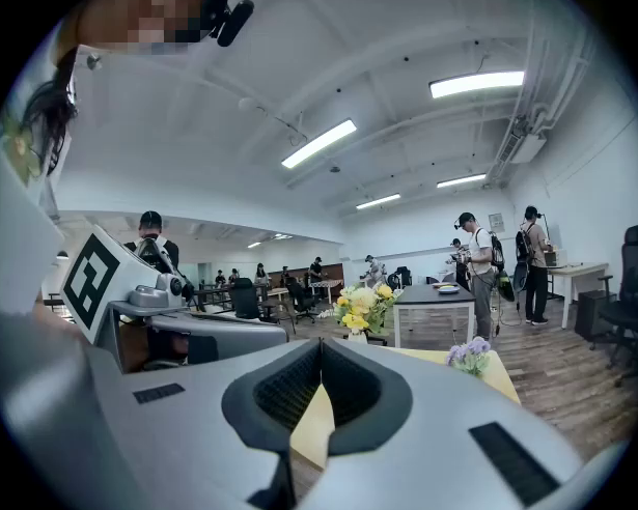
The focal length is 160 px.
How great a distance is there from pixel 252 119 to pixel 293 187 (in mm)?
2117

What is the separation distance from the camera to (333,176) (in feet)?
13.640

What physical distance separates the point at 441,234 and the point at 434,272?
1291 millimetres

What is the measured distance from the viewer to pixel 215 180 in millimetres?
2661

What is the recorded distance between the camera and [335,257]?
654.4cm

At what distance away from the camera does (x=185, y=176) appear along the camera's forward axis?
2.191 m

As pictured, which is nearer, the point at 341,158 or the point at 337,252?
the point at 341,158

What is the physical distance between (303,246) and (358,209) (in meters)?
3.063

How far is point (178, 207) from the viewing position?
2.091 metres

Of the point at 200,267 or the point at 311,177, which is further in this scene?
the point at 200,267

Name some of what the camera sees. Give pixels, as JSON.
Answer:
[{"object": "yellow flowers", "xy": [362, 307]}]

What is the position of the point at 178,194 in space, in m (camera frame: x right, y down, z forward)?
(-2.427, -1.074, 2.102)

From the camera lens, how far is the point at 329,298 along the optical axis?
574.5 cm

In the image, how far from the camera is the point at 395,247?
5439 mm

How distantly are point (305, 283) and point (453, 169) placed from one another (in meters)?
6.461

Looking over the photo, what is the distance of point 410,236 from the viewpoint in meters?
5.147

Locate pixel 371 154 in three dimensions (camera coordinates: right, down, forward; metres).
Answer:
(1.268, -2.421, 3.327)

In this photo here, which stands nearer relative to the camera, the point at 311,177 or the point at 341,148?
the point at 341,148
